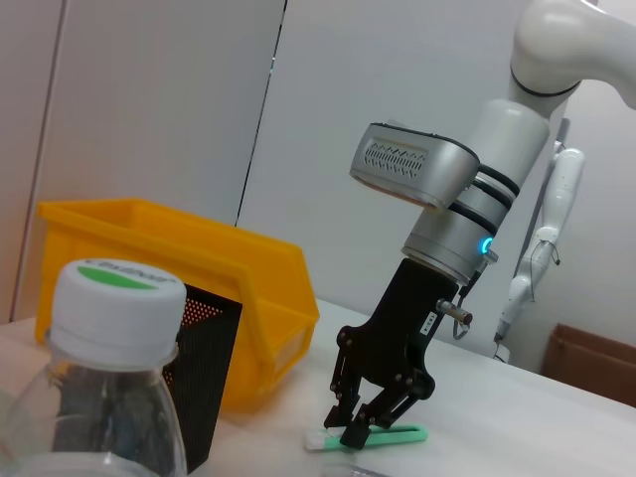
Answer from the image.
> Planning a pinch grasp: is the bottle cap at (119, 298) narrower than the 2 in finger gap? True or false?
true
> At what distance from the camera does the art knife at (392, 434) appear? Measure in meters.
0.49
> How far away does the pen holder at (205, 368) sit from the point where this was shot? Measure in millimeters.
360
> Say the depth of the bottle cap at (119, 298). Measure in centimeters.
14
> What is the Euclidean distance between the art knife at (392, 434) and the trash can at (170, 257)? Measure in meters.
0.23
